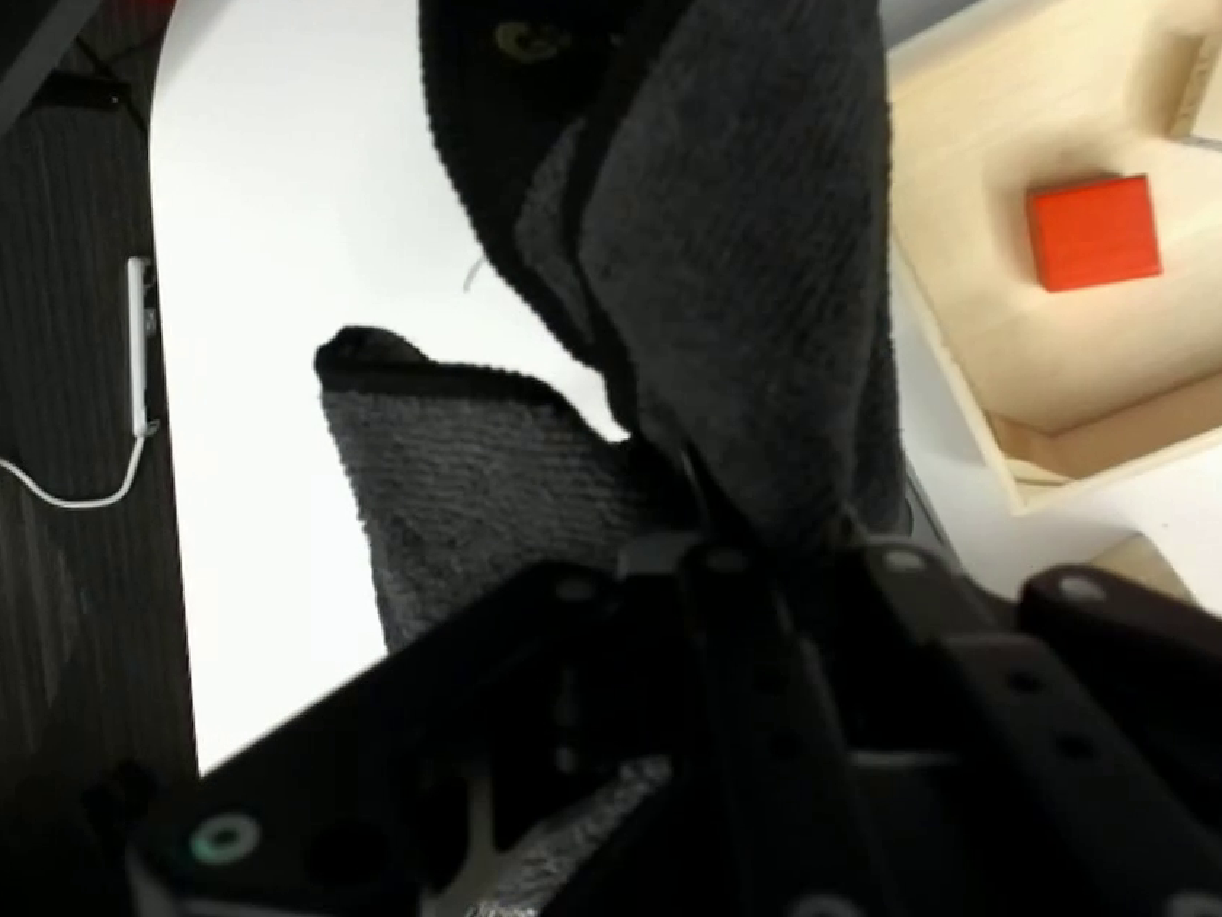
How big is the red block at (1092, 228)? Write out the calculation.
Physical span: about 3.0 cm
Endpoints: (1085, 183), (1101, 285)
Apparent span = sqrt((1101 - 1085)^2 + (285 - 183)^2) = 103 px
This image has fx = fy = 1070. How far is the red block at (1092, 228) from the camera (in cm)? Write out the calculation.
Depth = focal length * physical span / apparent span = 1070 * 3.0 / 103 = 31.2 cm
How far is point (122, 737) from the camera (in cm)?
153.1
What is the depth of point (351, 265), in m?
0.416
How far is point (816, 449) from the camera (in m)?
0.132
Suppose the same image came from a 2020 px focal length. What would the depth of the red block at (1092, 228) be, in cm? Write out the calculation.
Depth = focal length * physical span / apparent span = 2020 * 3.0 / 103 = 58.8 cm
